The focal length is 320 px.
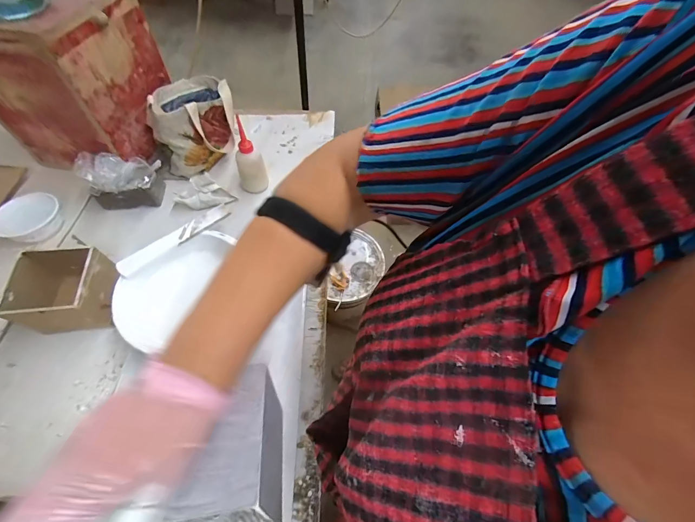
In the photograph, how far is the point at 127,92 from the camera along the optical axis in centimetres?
65.9

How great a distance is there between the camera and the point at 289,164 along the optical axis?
2.598 feet

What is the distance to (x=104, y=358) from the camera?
54.5cm

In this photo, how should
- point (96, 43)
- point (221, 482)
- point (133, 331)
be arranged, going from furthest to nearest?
1. point (96, 43)
2. point (133, 331)
3. point (221, 482)

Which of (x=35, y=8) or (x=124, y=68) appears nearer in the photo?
(x=35, y=8)

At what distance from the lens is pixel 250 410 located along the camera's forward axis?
26.0cm

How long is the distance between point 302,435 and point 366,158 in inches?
17.57

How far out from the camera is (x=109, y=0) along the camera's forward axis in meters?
0.584

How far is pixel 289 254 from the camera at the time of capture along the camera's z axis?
0.247 meters

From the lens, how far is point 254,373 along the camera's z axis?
0.940ft

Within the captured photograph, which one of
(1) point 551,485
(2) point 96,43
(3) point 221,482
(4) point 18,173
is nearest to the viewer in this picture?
(1) point 551,485

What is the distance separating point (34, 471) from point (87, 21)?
0.737m

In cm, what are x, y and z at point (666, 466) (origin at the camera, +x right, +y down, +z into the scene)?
(11.4, 7.3, 11.3)

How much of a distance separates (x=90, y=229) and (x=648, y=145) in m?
0.878

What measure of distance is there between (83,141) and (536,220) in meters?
0.848

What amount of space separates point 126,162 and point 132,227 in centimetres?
14.3

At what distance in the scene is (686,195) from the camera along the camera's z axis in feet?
0.382

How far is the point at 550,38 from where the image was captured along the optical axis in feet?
0.530

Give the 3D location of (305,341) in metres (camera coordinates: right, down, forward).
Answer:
(-0.076, 0.145, 0.571)

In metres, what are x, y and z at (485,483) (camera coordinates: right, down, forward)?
(0.064, 0.102, 0.145)

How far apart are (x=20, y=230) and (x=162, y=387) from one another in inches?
26.41

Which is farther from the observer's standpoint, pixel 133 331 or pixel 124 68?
pixel 124 68

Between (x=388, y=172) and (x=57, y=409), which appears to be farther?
(x=57, y=409)
